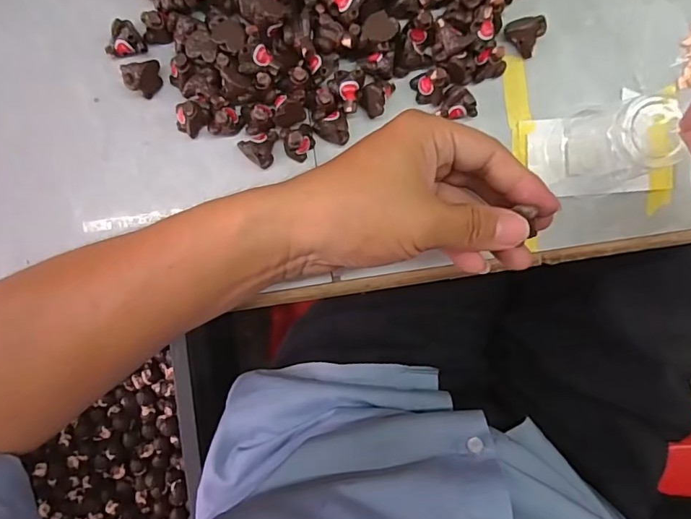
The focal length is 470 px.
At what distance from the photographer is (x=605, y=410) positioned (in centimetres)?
43.2

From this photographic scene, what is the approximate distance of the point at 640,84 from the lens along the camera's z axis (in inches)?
12.79

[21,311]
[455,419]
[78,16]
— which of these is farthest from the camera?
[455,419]

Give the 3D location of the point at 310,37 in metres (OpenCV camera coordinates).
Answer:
(-0.021, -0.130, 0.276)

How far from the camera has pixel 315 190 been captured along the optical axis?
0.227 m

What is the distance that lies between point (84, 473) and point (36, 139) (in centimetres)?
55.9

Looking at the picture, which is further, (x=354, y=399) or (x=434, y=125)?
(x=354, y=399)

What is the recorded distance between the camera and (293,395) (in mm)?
419

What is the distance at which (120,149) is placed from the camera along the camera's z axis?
0.939ft

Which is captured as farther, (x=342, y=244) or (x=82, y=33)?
(x=82, y=33)

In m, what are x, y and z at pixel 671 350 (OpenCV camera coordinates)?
(0.264, 0.074, 0.417)

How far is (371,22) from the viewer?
0.279 meters

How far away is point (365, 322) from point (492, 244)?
23.0 cm

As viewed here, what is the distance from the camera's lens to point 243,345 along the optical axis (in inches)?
39.57

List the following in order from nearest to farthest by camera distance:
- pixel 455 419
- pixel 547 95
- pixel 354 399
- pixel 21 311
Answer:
pixel 21 311, pixel 547 95, pixel 455 419, pixel 354 399

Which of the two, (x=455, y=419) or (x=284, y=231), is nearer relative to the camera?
(x=284, y=231)

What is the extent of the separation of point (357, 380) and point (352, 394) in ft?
0.079

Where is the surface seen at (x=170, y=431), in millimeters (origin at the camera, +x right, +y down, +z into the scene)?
(-239, 233, 626)

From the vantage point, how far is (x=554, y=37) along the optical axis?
1.037 ft

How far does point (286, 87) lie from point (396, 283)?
14.6 cm

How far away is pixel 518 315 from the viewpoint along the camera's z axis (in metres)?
0.438

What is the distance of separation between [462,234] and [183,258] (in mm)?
141

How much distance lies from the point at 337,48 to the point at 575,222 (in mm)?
189
